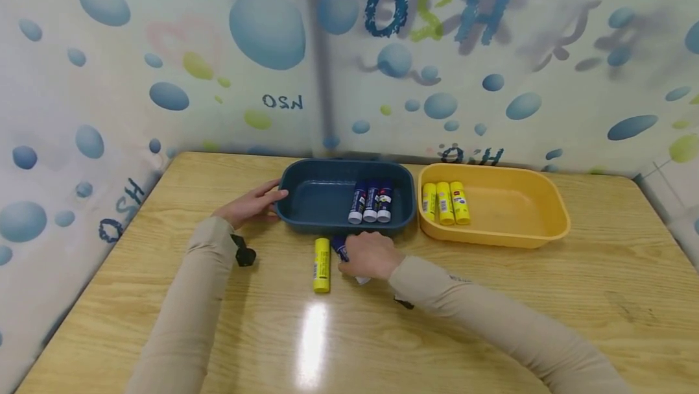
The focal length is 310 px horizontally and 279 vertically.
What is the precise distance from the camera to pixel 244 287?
0.51 meters

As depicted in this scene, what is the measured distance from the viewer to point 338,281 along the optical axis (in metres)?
0.51

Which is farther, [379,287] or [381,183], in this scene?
[381,183]

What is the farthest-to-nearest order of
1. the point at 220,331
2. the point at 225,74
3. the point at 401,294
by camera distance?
1. the point at 225,74
2. the point at 220,331
3. the point at 401,294

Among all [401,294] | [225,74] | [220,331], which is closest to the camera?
[401,294]

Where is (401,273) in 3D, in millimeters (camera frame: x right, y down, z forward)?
(63, 103, 383)

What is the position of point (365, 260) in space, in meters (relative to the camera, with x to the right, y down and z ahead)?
(0.022, 0.096, 0.427)

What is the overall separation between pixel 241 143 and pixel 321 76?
27.5 centimetres

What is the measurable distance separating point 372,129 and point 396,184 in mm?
138

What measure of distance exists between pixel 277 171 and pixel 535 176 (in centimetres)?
53.2

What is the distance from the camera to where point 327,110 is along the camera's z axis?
0.59 m

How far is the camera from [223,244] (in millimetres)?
441

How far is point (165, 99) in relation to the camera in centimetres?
58.0

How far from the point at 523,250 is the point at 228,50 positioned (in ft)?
2.06

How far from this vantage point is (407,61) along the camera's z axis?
50.6cm

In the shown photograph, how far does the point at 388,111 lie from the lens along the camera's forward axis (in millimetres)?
593

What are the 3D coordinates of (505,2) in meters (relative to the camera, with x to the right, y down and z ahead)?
(0.212, -0.294, 0.408)

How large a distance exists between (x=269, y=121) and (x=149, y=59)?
9.01 inches

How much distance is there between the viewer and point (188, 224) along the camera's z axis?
0.59 meters

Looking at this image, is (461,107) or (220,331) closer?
(220,331)

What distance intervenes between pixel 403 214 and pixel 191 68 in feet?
1.57

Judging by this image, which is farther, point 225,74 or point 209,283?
point 225,74

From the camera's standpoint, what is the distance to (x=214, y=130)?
653 mm
